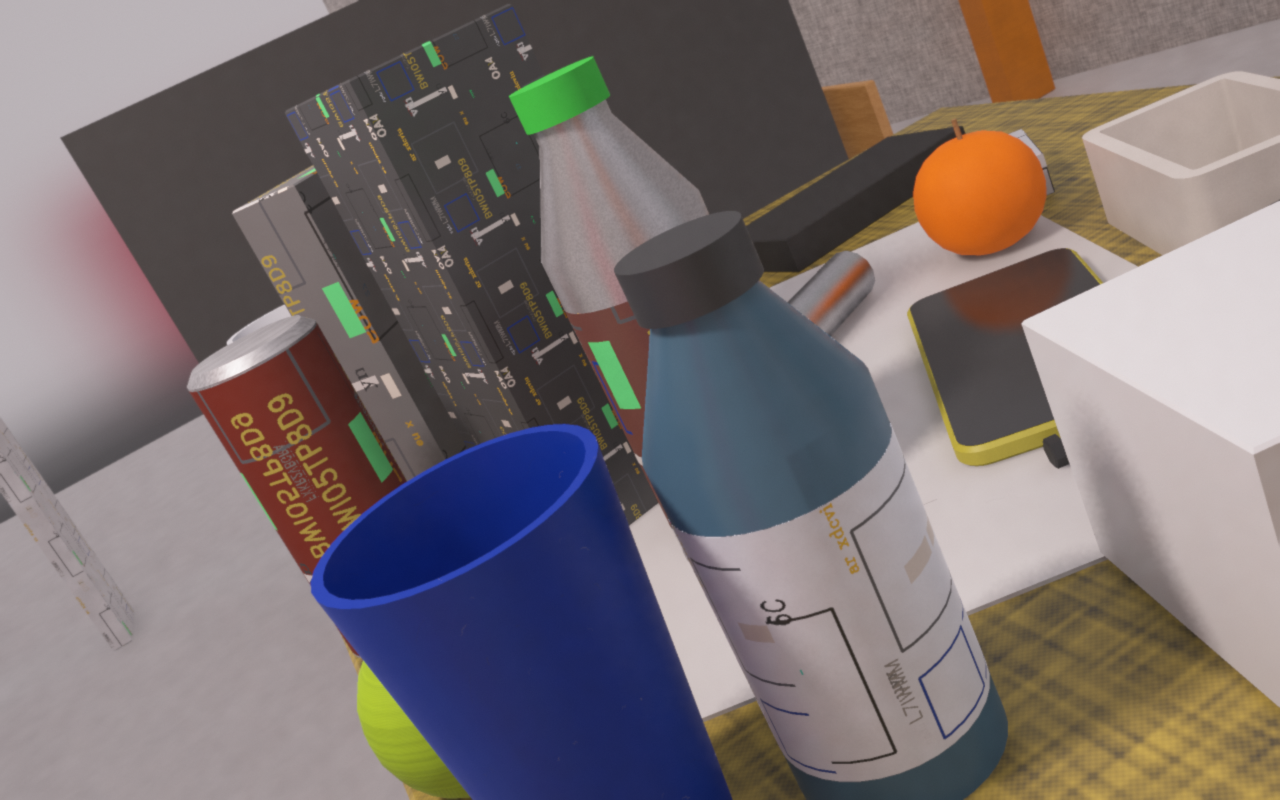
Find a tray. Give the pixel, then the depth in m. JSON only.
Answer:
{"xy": [1191, 140], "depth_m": 0.541}

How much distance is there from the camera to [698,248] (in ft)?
0.79

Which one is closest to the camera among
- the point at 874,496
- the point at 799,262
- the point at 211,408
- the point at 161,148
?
the point at 874,496

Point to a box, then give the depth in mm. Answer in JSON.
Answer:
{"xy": [843, 201], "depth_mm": 703}

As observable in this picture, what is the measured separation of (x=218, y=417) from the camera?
0.43 metres

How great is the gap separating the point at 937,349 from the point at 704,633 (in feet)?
0.57

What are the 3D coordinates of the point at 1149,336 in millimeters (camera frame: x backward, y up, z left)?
(-270, 15, -117)

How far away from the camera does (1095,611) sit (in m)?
0.31

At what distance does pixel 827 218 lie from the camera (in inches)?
27.41

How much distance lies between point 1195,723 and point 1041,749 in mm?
34

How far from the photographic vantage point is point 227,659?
7.761ft

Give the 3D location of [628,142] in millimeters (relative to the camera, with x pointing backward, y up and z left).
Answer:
(-376, 83, 4)

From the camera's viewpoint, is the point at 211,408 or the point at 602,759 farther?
the point at 211,408

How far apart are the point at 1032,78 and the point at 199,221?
10.353 feet

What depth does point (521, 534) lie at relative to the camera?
23.4 cm

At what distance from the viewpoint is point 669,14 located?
1002 millimetres

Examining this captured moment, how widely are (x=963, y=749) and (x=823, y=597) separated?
0.06m

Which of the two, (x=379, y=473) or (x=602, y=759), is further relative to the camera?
(x=379, y=473)

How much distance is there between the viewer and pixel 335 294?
51.3cm
